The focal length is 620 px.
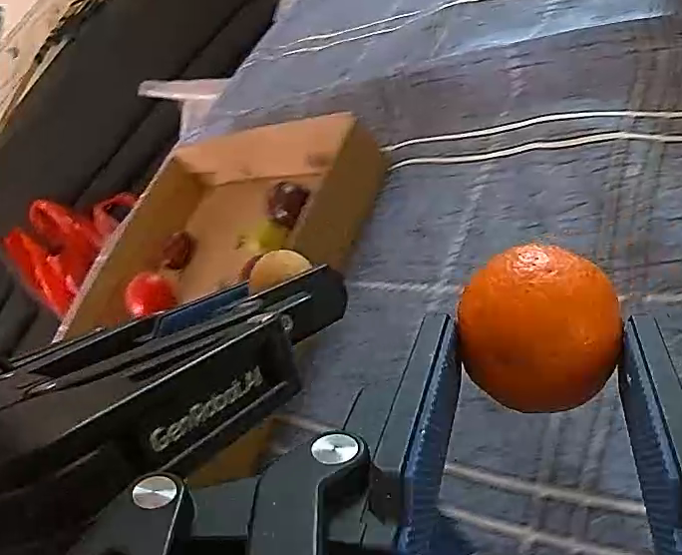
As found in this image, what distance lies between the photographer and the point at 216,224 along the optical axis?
412mm

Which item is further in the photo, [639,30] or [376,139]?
[376,139]

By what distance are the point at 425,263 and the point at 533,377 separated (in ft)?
0.529

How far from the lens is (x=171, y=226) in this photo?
447mm

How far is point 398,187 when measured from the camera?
306mm

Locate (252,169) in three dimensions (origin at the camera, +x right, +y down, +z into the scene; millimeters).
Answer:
(-60, -69, 405)

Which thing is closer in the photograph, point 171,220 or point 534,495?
point 534,495

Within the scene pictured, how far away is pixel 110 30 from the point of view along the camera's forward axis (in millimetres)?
1185

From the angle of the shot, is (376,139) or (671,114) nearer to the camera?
(671,114)

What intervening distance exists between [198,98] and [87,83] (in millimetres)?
387

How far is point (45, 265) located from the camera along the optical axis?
108.6cm

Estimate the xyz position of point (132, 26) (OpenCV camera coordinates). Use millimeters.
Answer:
(-476, -494, 1186)

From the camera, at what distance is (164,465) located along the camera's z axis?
0.344 ft

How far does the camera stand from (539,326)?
0.344ft

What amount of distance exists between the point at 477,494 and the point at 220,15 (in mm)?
1229

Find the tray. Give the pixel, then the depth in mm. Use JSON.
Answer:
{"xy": [340, 177], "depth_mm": 295}

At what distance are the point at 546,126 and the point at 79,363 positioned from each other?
0.707ft

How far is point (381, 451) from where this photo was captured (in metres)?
0.083
